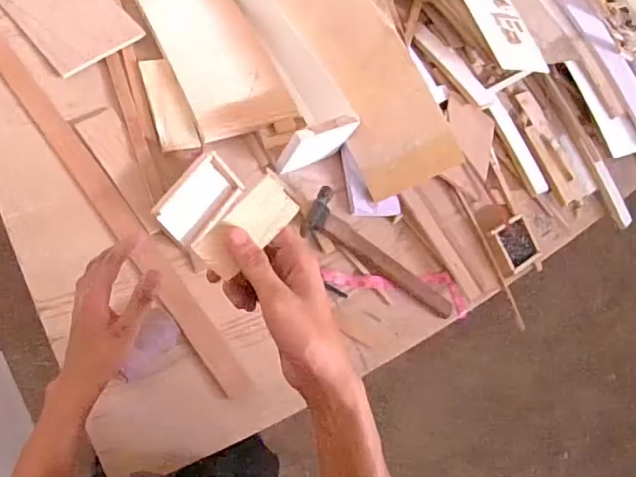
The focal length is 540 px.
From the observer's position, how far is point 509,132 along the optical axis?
3.718ft

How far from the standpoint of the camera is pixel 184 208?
2.519 feet

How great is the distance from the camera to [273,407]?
740mm

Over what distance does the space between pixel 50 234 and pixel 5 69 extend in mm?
337

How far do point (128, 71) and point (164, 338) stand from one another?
47.7 cm

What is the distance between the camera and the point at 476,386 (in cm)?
165.4

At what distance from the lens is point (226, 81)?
2.958 feet

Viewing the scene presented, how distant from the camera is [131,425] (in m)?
0.657

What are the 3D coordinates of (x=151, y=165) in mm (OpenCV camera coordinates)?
(-263, -120, 826)

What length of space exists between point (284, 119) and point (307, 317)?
60.3cm

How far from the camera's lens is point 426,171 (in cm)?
88.5

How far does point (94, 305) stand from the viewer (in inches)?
18.27

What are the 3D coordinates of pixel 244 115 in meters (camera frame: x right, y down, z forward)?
(-0.118, -0.211, 0.901)

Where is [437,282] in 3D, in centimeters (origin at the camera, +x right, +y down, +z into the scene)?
(22.2, 7.4, 96.3)

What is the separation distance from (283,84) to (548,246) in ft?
2.162

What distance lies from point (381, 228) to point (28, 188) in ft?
1.949

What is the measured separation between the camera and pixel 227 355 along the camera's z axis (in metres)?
0.742
